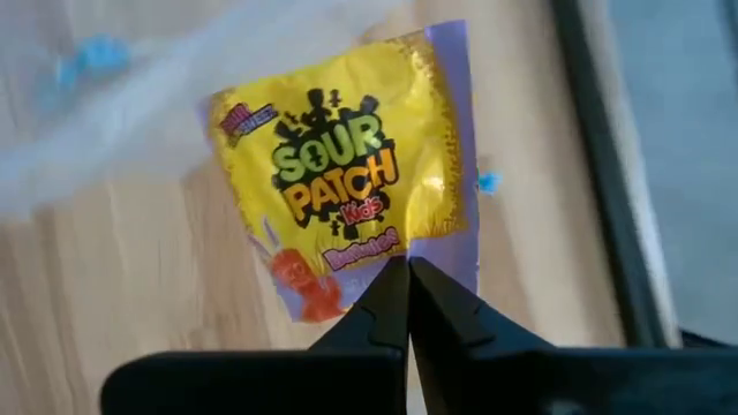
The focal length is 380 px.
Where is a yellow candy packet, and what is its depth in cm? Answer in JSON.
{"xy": [337, 134], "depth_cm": 10.6}
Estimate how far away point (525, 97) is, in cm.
27.2
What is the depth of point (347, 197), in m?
0.11
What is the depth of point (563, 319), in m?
0.27
